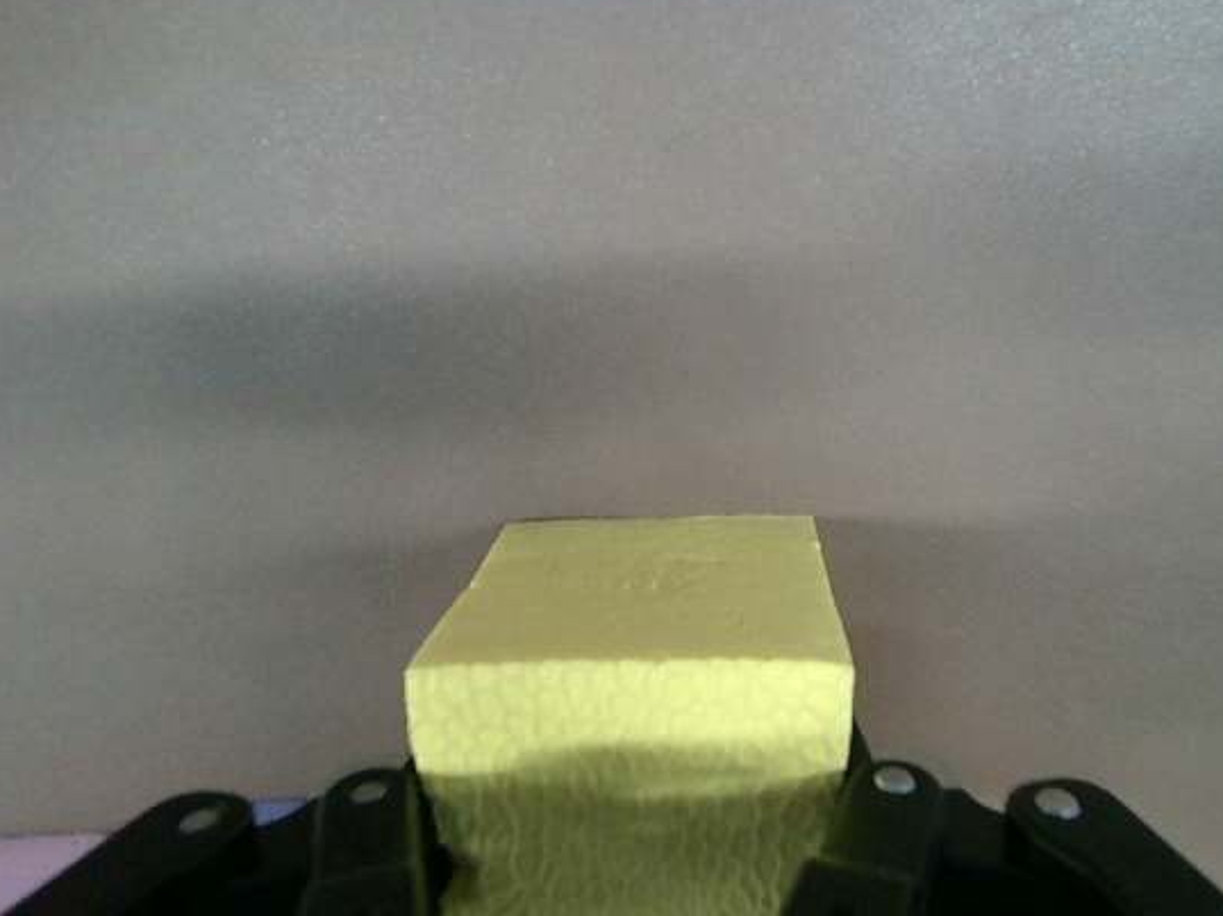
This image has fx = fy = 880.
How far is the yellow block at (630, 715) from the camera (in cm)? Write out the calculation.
Real span ≈ 5.5 cm
Edge pixels: (410, 715), (851, 715)
Span in the image = 851 − 410 = 441 px
Depth = focal length × real span / span in the image = 880 × 5.5 / 441 = 11.0 cm
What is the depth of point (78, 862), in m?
0.098
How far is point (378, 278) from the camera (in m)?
0.164
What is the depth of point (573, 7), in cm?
15.1
